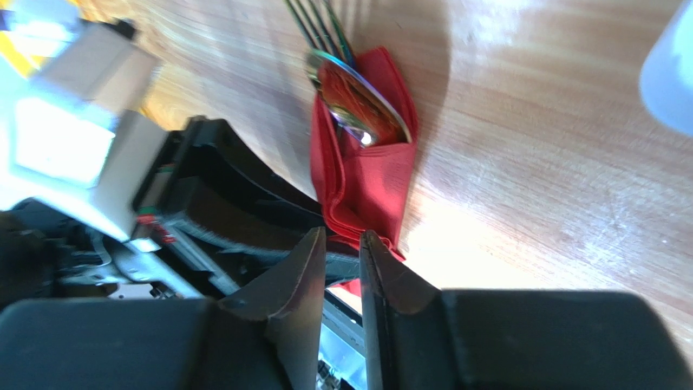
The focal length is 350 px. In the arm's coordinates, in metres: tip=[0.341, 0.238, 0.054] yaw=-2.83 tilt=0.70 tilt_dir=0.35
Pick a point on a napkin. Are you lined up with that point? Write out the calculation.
Napkin: at (361, 176)
Spot straight below the gripper: (383, 189)
Gap right in the picture: about -0.014 m
Gap up in the picture: about 0.000 m
Picture right, in the arm's axes = (cos(yaw), sin(yaw)) = (cos(-2.83), sin(-2.83)) = (-0.952, -0.307)
Picture up, in the arm's axes = (-sin(yaw), cos(yaw)) = (0.307, -0.952)
Move = gap right * picture right + gap up * picture up = -0.014 * (-0.952, -0.307) + 0.000 * (0.307, -0.952) = (0.013, 0.004) m
Goal = tip + move = (0.341, 0.238) + (0.013, 0.004) = (0.354, 0.242) m
Length of the move = sqrt(0.013^2 + 0.004^2) = 0.014 m
Lined up (within 0.02 m)? 0.014 < 0.02, so yes
